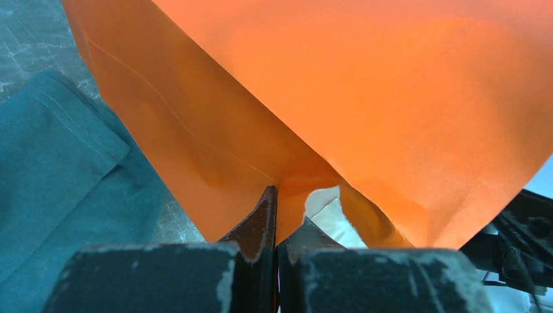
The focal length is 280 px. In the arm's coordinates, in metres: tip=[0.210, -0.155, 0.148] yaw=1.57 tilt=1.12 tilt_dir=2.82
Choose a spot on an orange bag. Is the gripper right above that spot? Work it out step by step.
Orange bag: at (381, 98)
Spot straight below the gripper: (277, 192)
Offset right in the picture ≈ 0.008 m
Offset up in the picture ≈ 0.034 m
Picture right, in the arm's axes = (cos(yaw), sin(yaw)) = (cos(1.57), sin(1.57)) = (0.001, 1.000)
Picture up, in the arm's axes = (-sin(yaw), cos(yaw)) = (-1.000, 0.001)
Move = offset right · picture right + offset up · picture up = 0.008 · (0.001, 1.000) + 0.034 · (-1.000, 0.001) = (-0.034, 0.008) m
Target = tip + move = (0.210, -0.155) + (-0.034, 0.008) = (0.176, -0.147) m
Length of the move = √((-0.034)² + 0.008²) = 0.035 m
Lined up (within 0.02 m)? 0.035 ≥ 0.02, so no
